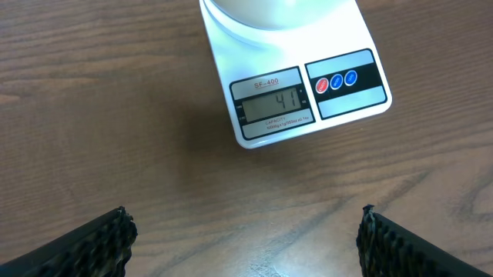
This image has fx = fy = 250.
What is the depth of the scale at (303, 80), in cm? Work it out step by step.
Physical size ≈ 15.0 cm
Opposite edges: (219, 76), (370, 34)
Size in pixels = √((370 - 219)² + (76 - 34)²) = 157 px
Depth = focal length × physical size / size in pixels = 250 × 15.0 / 157 = 23.9 cm
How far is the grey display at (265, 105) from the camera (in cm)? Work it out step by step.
Physical size ≈ 5.1 cm
Opposite edges: (244, 112), (298, 97)
Size in pixels = √((298 - 244)² + (112 - 97)²) = 56 px
Depth = focal length × physical size / size in pixels = 250 × 5.1 / 56 = 22.8 cm
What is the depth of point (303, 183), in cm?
22.8
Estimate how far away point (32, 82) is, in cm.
24.7
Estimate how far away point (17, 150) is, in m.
0.232
